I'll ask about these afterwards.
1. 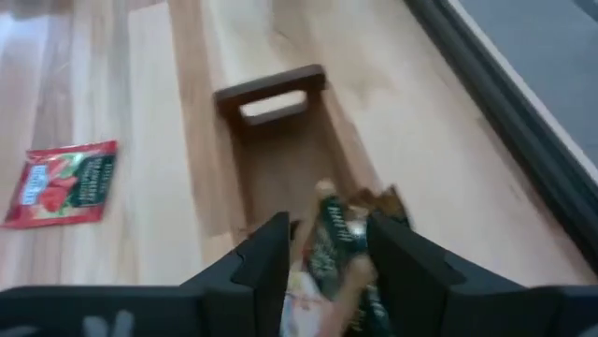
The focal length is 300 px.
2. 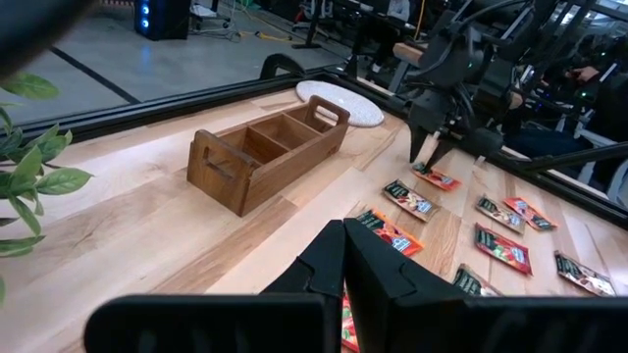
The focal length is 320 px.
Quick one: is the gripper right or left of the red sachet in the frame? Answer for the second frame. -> left
